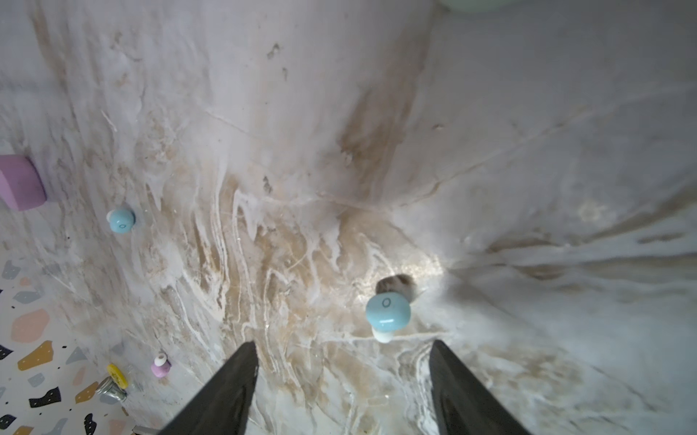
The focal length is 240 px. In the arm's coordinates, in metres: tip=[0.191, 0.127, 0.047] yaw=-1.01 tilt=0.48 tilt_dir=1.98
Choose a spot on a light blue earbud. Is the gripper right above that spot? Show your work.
Light blue earbud: pixel (388, 310)
Spot straight below the gripper: (368, 313)
Error right in the image ≈ 0.010 m
Error up in the image ≈ 0.006 m
Image right, in the arm's axes = (cos(yaw), sin(yaw)) = (cos(-1.01), sin(-1.01)) = (0.532, -0.847)
Image up, in the arm's axes = (-sin(yaw), cos(yaw)) = (0.847, 0.532)
Move = error right × image right + error up × image up = 0.010 × (0.532, -0.847) + 0.006 × (0.847, 0.532) = (0.010, -0.005) m
Target = tip + move = (0.191, 0.127) + (0.010, -0.005) = (0.201, 0.122) m
Distance to move = √(0.010² + (-0.005)²) = 0.011 m
Lined up (within 0.02 m)? 0.011 < 0.02, so yes
